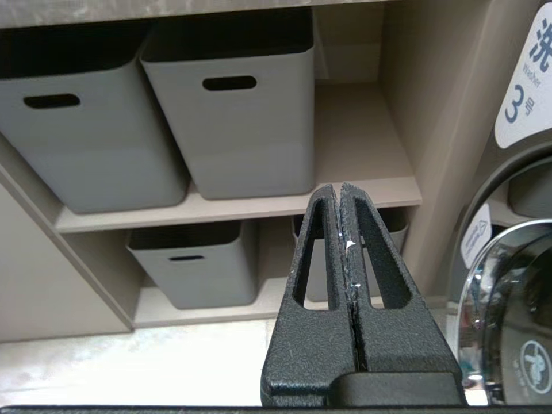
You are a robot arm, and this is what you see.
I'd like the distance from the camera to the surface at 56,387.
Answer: Roughly 98.7 centimeters from the viewpoint.
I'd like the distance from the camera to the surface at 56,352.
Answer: Roughly 105.4 centimeters from the viewpoint.
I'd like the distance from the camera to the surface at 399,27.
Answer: Roughly 76.3 centimeters from the viewpoint.
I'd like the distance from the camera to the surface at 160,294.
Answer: Roughly 109.3 centimeters from the viewpoint.
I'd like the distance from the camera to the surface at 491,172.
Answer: Roughly 43.3 centimeters from the viewpoint.
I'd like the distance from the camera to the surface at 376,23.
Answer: Roughly 89.8 centimeters from the viewpoint.
